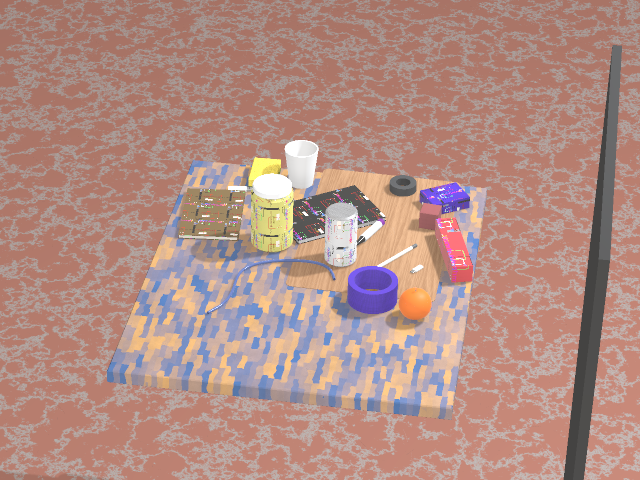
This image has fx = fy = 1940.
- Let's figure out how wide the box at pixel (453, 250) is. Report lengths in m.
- ~0.05 m
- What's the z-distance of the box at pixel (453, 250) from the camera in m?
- ~4.01 m
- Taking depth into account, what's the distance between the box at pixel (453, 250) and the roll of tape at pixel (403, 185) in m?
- ~0.33 m
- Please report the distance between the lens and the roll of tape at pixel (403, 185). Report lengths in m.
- ~4.29 m
